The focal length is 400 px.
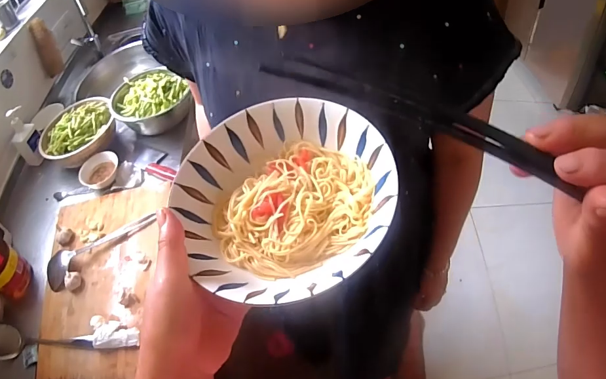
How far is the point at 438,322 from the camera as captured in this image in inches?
59.64

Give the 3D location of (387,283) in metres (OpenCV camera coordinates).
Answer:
(0.140, 0.150, 0.639)

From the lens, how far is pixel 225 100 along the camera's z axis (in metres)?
0.461

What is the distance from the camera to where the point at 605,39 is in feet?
6.113

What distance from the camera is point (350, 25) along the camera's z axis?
1.233 feet

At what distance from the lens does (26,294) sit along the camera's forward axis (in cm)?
79.5

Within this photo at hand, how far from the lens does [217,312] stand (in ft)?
0.989

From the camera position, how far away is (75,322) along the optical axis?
0.740 m

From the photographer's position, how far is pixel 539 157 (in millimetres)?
177

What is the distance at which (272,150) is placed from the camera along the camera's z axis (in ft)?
1.192

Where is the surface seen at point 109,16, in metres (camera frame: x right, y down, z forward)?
(-0.936, -0.900, 1.718)

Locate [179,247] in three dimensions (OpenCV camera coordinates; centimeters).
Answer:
(-8.8, 4.0, 27.7)
